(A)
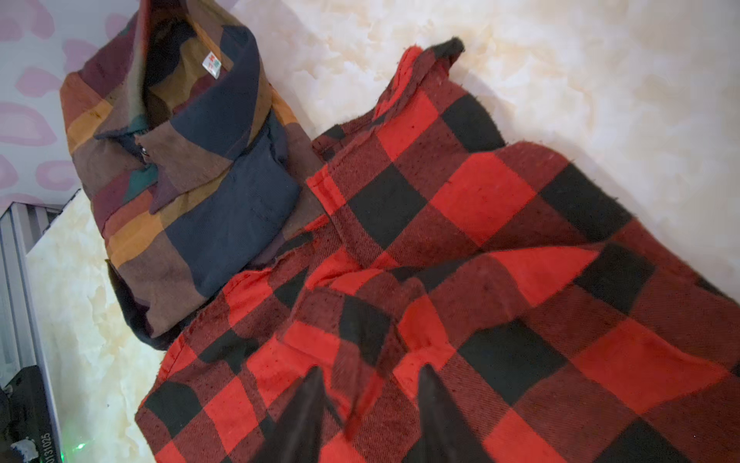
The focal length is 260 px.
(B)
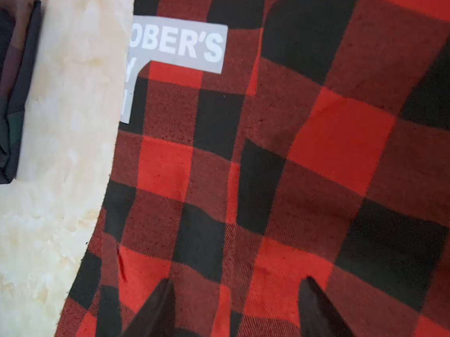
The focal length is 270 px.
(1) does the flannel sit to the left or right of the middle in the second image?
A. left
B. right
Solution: B. right
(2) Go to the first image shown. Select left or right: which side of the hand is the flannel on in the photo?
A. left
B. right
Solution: A. left
